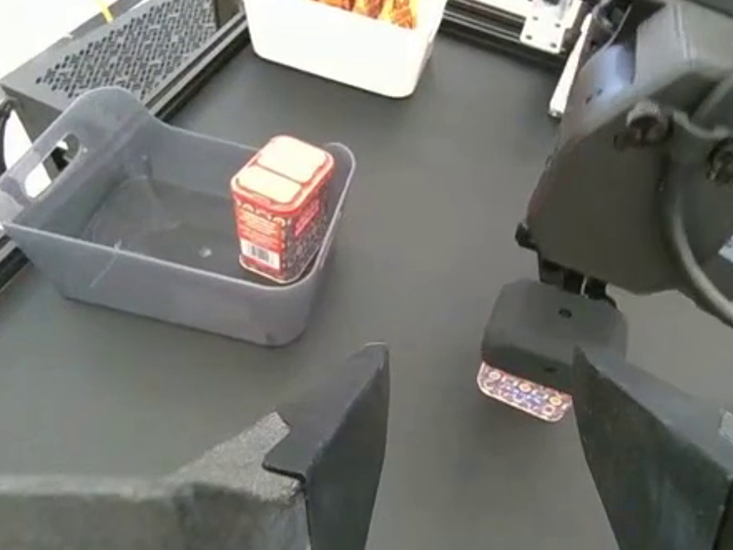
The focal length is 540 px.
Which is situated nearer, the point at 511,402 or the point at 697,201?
the point at 697,201

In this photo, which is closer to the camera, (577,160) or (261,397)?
(577,160)

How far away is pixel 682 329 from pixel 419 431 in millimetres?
249

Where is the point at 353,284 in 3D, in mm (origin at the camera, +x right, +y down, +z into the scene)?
(-9, 8, 423)

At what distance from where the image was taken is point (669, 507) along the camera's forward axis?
66 millimetres

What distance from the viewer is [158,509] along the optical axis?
0.037m

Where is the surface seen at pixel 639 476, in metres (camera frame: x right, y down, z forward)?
(0.040, 0.029, 0.074)

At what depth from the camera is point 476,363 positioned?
39.1 cm

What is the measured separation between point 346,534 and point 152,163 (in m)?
0.429

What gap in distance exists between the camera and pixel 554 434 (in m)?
0.362

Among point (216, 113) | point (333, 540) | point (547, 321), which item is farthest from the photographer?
point (216, 113)

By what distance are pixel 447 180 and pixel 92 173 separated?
0.957ft

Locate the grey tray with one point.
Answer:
(77, 228)

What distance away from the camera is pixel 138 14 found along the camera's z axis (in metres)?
1.092

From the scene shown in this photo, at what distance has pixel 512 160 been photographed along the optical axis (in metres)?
0.536

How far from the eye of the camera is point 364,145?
52.5 centimetres

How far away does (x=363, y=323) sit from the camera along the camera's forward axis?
0.404 m

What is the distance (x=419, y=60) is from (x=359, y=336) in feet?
0.998
